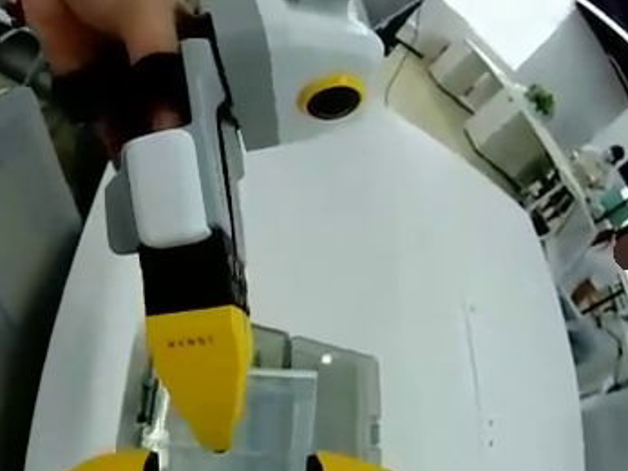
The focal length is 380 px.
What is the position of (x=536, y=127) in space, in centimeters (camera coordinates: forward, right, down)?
(313.2, 217.0, -106.7)

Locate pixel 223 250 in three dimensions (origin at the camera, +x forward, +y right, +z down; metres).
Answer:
(0.102, -0.024, 0.004)

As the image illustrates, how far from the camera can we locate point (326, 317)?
418 mm

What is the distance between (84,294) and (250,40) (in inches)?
10.41

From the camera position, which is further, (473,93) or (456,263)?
(473,93)

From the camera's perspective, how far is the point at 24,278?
24.1 centimetres

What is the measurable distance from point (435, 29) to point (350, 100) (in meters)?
5.146

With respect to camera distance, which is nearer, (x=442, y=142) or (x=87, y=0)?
(x=87, y=0)

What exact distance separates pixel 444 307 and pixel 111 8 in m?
0.570

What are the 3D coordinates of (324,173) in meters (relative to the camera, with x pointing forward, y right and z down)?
(0.563, 0.018, -0.092)

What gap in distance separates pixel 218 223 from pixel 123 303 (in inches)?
9.61

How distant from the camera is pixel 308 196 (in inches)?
20.17

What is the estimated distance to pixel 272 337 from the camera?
0.318m

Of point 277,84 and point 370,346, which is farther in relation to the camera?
point 370,346

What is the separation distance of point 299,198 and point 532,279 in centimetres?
74.5

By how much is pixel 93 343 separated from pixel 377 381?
27.7 centimetres

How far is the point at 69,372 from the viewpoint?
0.780 feet

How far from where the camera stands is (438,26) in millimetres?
4236

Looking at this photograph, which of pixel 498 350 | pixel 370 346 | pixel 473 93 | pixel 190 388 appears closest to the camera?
pixel 190 388

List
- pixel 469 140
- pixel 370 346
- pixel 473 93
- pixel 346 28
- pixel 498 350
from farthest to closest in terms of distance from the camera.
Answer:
pixel 473 93 → pixel 469 140 → pixel 498 350 → pixel 370 346 → pixel 346 28

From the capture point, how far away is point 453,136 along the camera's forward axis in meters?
3.511

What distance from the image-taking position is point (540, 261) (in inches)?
40.14

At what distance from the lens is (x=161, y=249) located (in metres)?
0.097
